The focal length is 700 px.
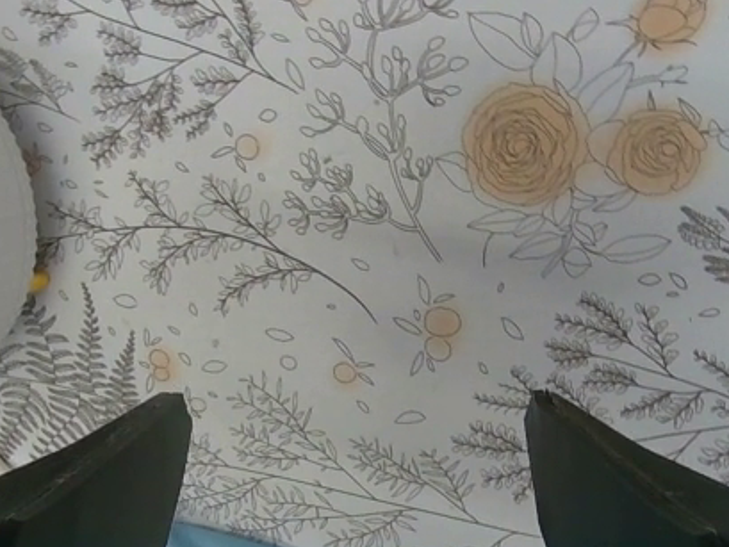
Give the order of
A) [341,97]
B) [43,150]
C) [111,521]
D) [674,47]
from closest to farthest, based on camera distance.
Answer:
[111,521], [674,47], [341,97], [43,150]

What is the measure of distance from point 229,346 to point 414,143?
105mm

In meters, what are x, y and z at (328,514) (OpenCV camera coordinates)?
(-0.014, 0.096, 0.274)

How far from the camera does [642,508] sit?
87 mm

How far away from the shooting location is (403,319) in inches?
9.88

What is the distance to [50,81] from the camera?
0.27 m

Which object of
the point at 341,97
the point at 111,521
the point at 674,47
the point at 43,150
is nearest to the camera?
the point at 111,521

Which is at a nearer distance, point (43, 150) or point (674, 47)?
point (674, 47)

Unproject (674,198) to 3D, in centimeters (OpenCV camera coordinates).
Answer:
(9.7, -2.3, 22.0)

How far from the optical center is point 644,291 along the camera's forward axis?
0.23 metres

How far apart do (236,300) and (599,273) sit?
132 mm

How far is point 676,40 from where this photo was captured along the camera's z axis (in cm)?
21.3

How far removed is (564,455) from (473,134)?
135 millimetres

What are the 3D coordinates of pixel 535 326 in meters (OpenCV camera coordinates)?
(0.058, 0.018, 0.239)

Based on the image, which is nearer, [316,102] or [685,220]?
[685,220]

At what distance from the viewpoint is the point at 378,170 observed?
24.4 cm

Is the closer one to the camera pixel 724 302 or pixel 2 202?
pixel 724 302

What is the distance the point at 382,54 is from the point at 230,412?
5.77 inches

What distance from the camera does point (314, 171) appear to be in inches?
9.86

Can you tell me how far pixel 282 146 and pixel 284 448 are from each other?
116 mm

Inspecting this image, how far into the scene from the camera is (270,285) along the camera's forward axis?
263 millimetres

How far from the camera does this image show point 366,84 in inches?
9.45

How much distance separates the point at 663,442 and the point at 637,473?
15.5 centimetres
